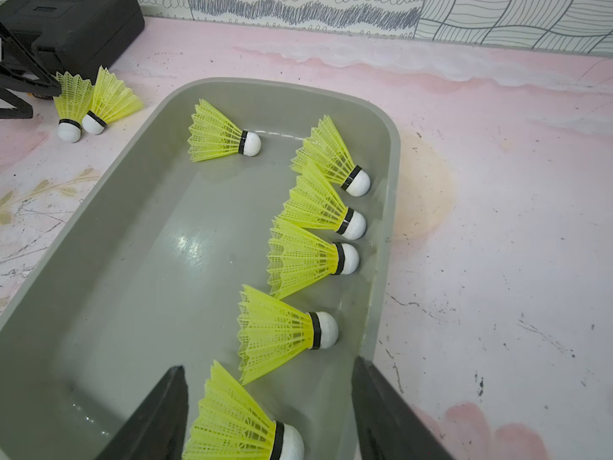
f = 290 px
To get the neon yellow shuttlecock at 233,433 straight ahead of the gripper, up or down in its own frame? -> down
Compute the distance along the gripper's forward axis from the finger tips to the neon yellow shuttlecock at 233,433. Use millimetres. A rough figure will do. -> 38
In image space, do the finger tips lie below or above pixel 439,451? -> above
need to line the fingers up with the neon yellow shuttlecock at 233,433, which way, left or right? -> left
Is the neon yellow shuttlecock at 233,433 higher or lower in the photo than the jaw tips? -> lower
